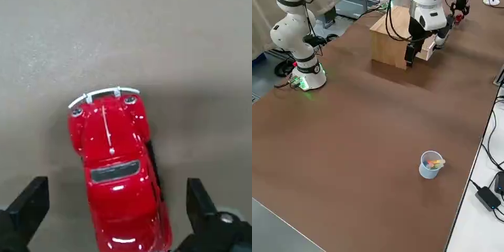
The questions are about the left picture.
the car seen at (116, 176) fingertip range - 0.034 m
